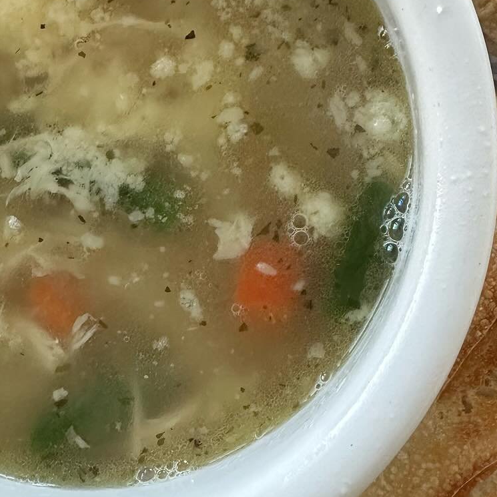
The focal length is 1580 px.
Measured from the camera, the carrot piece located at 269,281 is thirteen inches away.
